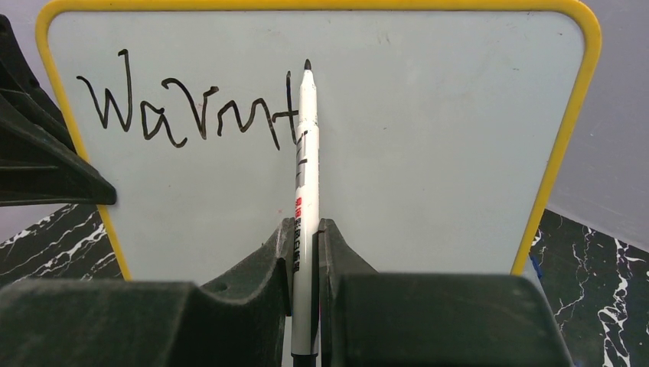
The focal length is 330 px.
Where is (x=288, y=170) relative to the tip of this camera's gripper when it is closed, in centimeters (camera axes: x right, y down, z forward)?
(-1.4, -2.7, 4.4)

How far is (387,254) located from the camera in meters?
0.21

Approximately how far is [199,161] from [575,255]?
49.6cm

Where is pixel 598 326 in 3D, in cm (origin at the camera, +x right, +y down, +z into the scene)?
(31.8, 16.3, 38.2)

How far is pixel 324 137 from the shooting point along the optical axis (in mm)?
181

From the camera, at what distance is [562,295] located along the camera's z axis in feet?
1.34

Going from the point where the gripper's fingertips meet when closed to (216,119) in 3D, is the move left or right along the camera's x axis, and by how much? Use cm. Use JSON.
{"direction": "left", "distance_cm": 5.2}

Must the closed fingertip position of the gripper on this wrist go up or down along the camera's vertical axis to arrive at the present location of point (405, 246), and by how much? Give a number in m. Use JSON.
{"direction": "down", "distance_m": 0.020}

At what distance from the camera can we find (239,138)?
0.615 ft

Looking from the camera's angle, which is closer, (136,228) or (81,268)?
(136,228)

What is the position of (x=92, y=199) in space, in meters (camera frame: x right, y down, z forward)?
(-0.149, 0.008, 0.211)

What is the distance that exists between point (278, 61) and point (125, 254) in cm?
18.3

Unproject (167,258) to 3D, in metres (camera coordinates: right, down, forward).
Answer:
(-0.113, 0.051, 0.237)

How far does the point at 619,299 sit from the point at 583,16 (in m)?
0.42

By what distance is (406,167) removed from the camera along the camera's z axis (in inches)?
7.18

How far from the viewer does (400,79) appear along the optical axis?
16.2 centimetres

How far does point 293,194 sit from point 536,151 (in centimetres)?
13.3

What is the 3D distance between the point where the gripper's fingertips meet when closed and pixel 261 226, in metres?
0.07

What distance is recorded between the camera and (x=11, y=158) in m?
0.19

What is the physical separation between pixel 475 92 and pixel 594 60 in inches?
1.94

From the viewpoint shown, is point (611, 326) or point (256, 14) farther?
point (611, 326)

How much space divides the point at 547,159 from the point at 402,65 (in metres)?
0.09

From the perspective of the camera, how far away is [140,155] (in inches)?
7.91

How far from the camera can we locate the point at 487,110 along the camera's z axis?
163 millimetres

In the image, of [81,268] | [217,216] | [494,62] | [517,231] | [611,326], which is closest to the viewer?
[494,62]

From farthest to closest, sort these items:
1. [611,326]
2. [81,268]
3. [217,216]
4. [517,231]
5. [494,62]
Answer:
[81,268] → [611,326] → [217,216] → [517,231] → [494,62]
